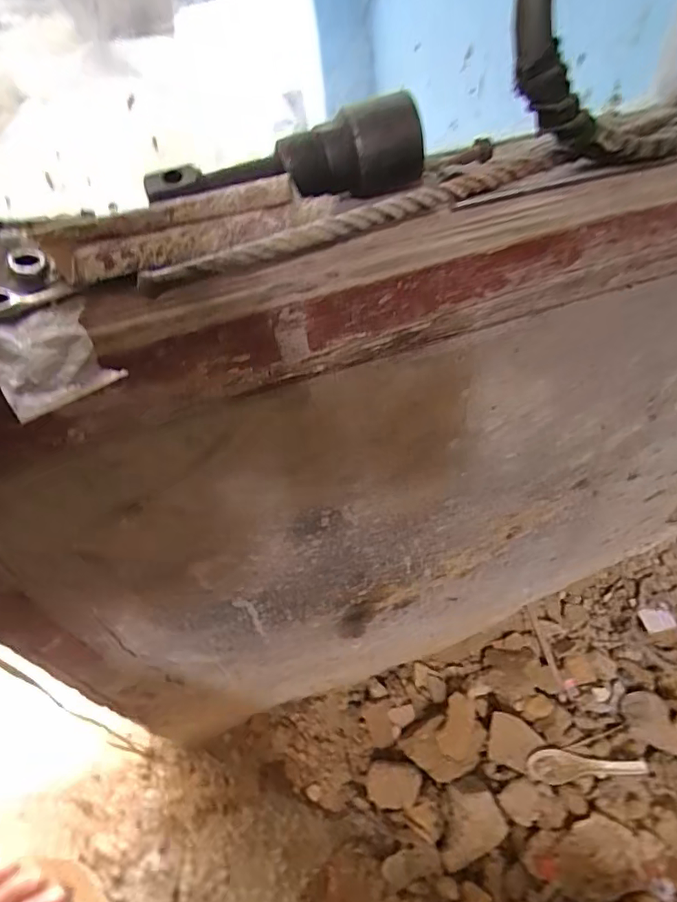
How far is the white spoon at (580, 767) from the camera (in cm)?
52.5
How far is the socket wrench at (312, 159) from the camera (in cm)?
21.6
